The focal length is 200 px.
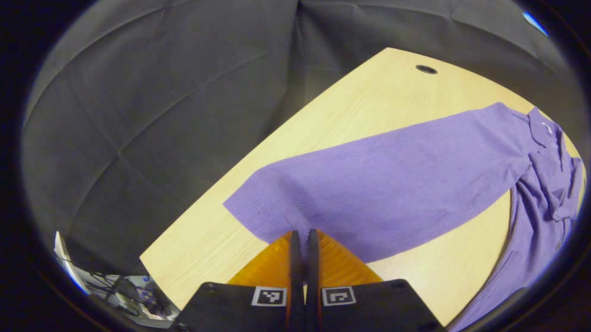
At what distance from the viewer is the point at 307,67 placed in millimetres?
867

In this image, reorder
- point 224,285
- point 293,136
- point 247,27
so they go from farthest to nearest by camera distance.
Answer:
point 247,27, point 293,136, point 224,285

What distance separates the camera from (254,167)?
0.698 ft

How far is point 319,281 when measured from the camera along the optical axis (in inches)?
3.12

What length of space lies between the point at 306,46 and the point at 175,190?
0.94 m

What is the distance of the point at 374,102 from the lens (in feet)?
0.85

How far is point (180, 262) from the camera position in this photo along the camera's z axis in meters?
0.14

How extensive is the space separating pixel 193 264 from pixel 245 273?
4.00 inches

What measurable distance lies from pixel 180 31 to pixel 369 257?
0.73 meters

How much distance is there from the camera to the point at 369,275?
3.13 inches

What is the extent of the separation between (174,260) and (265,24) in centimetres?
85.8

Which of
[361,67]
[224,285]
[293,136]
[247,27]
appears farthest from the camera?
[247,27]

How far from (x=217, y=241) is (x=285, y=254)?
0.281 ft

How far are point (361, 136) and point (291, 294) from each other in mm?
198

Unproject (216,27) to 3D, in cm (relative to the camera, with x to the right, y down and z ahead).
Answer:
(-28.0, -52.2, 43.9)

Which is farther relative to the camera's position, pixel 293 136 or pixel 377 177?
pixel 293 136

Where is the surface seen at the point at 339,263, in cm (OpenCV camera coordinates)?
(2.5, 6.5, 9.6)

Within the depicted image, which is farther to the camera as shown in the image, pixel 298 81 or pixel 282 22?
pixel 298 81

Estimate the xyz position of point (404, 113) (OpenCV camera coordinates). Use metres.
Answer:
(0.156, -0.084, 0.233)

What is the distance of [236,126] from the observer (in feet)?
2.40

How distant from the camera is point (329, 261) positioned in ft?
0.33

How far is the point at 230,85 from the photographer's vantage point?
0.62m

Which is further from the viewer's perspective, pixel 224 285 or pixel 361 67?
pixel 361 67
